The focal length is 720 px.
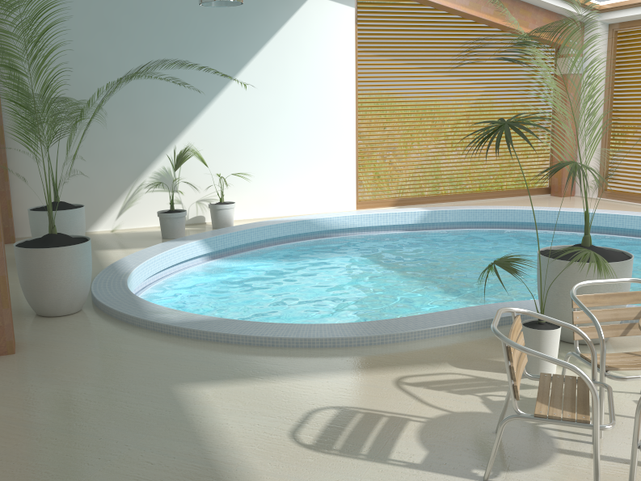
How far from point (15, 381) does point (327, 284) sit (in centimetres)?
416

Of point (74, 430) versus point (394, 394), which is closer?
point (74, 430)

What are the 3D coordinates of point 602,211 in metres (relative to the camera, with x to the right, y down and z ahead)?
(4.27, -0.44, 11.11)

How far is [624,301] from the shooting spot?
4217 mm

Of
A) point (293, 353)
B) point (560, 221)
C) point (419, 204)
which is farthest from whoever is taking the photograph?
point (419, 204)

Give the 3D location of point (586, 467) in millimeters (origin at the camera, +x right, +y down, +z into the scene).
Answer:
(1302, 1114, 3560)

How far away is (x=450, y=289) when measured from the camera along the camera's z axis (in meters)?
8.00

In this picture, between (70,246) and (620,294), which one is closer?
(620,294)

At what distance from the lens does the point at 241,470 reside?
11.6 feet

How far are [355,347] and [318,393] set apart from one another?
35.8 inches

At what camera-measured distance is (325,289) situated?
8.08 m

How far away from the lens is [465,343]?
5.41 metres

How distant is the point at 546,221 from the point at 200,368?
25.8 feet

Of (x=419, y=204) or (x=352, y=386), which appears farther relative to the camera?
(x=419, y=204)

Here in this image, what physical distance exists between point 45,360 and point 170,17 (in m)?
6.74

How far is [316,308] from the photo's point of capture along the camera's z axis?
7311mm

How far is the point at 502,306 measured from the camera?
607cm

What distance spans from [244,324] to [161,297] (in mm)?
2450

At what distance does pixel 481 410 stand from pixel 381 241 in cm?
669

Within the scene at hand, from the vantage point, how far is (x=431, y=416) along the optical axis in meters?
4.15

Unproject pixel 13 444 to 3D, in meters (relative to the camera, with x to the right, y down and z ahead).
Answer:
(-1.68, 1.12, 3.82)

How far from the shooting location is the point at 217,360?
5.08 meters

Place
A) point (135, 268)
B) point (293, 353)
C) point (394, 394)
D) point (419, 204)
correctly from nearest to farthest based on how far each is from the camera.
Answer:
point (394, 394) → point (293, 353) → point (135, 268) → point (419, 204)
